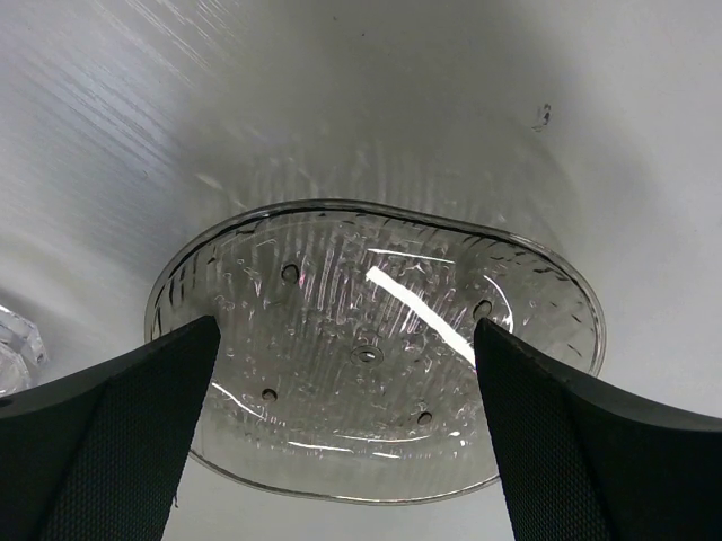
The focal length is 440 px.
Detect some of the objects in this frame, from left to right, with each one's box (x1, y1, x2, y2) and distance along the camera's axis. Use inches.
clear glass object: [0, 305, 47, 398]; 5.9 in
clear glass object: [146, 201, 605, 504]; 6.3 in

